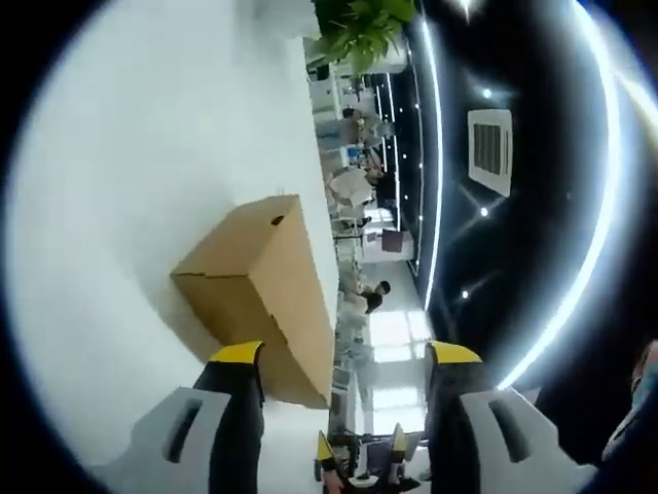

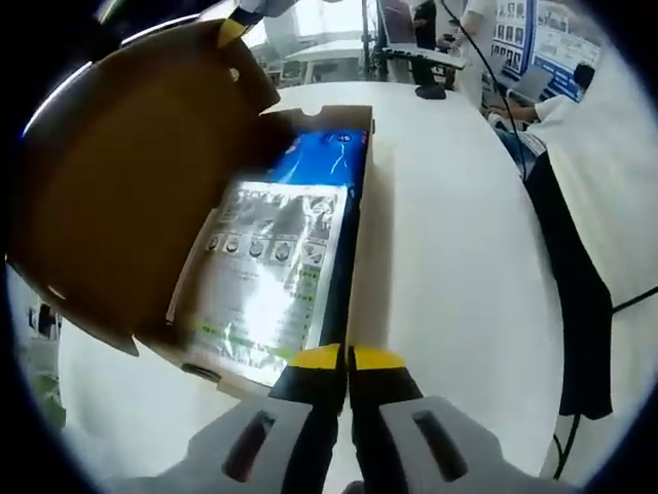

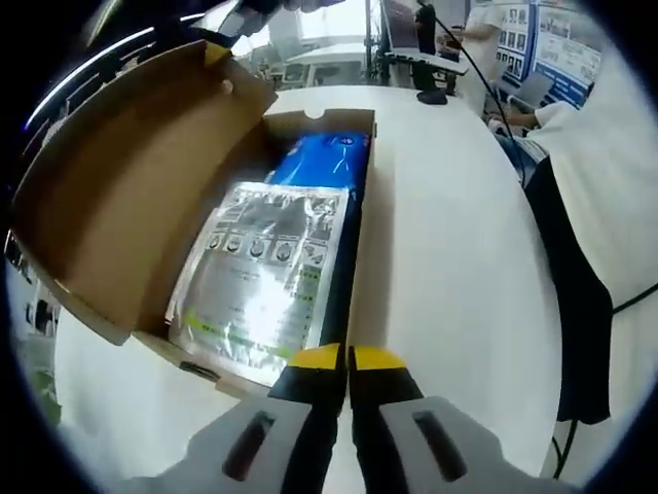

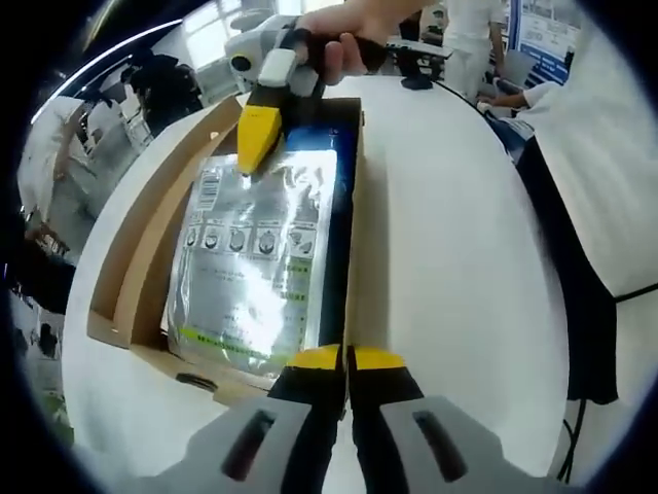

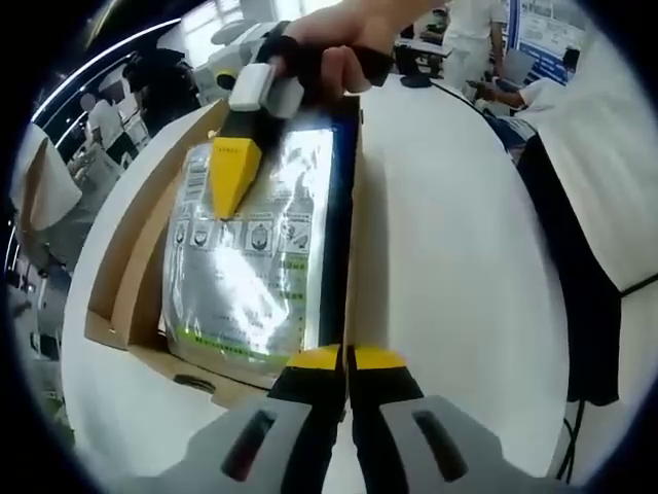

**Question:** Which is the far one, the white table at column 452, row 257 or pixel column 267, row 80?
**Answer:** The white table at column 452, row 257

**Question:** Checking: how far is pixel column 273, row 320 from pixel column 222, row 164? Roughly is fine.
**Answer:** Roughly 0.1 metres

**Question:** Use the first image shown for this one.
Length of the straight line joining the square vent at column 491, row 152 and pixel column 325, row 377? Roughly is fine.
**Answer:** Roughly 2.6 metres

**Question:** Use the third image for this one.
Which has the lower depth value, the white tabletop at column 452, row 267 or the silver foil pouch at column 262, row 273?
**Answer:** The silver foil pouch

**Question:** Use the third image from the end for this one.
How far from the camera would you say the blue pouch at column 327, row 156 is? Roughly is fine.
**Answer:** Roughly 0.2 metres

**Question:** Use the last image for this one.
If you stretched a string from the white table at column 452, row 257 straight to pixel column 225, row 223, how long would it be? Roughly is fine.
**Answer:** Roughly 0.2 metres

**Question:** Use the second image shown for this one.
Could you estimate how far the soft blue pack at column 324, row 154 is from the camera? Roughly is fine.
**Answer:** Roughly 0.2 metres

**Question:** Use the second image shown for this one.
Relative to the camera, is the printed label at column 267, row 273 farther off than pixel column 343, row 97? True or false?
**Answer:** False

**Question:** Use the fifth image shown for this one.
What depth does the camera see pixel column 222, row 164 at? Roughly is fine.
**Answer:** Roughly 0.1 metres

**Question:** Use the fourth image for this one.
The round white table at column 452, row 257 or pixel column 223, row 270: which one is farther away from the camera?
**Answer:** The round white table at column 452, row 257

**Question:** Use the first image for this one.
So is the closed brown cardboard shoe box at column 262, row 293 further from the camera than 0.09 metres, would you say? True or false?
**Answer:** True

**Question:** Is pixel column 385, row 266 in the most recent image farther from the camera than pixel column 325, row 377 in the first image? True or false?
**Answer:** False

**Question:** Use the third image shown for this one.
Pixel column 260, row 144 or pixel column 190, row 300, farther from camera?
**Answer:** Pixel column 260, row 144

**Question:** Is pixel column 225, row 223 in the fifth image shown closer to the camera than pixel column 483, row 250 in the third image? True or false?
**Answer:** True

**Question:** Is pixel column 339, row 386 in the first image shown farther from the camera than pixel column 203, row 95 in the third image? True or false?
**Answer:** True

